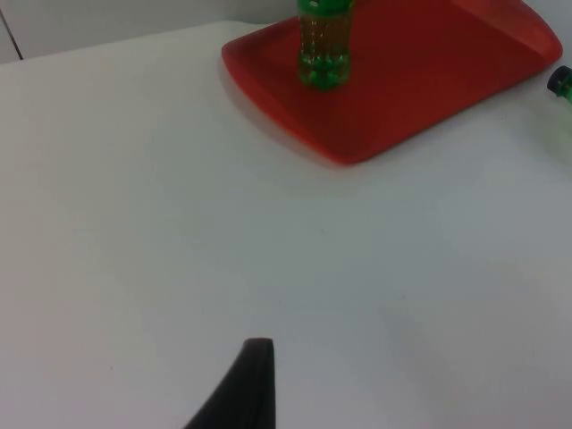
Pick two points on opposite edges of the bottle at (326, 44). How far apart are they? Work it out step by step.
Actual span ≈ 5.2 cm
Endpoints: (301, 44), (349, 44)
Apparent span = 349 - 301 = 48 px
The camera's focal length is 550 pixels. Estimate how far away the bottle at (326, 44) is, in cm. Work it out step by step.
Distance = focal length · actual span / apparent span = 550 · 5.2 / 48 = 59.6 cm
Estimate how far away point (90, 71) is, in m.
0.671
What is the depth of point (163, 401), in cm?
40.7
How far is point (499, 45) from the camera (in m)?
0.693
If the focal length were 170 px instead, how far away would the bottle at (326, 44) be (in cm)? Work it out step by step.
Distance = focal length · actual span / apparent span = 170 · 5.2 / 48 = 18.4 cm
